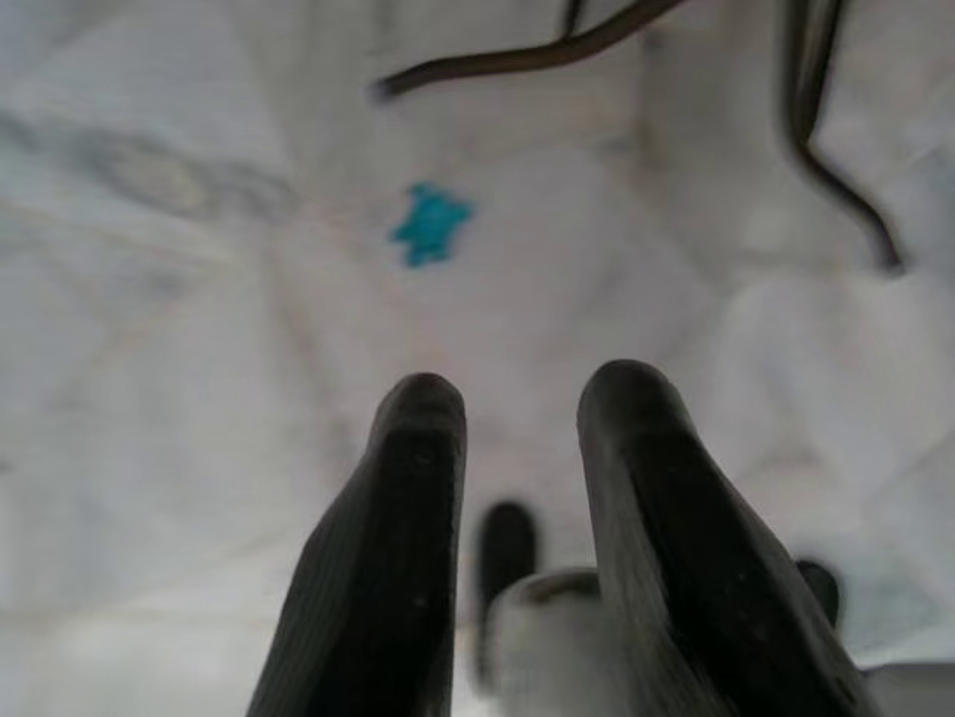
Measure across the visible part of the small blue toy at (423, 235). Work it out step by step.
Physical size ≈ 9.7 cm
Opposite edges: (408, 266), (445, 191)
Apparent size = √((445 − 408)² + (266 − 191)²) = 84 px
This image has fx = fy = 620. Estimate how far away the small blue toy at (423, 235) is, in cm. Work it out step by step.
Depth = focal length × physical size / apparent size = 620 × 9.7 / 84 = 71.6 cm
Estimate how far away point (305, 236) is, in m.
0.67
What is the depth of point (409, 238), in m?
0.68
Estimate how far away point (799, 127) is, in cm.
50.0
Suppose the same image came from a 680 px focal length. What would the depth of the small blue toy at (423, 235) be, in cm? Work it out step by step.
Depth = focal length × physical size / apparent size = 680 × 9.7 / 84 = 78.5 cm
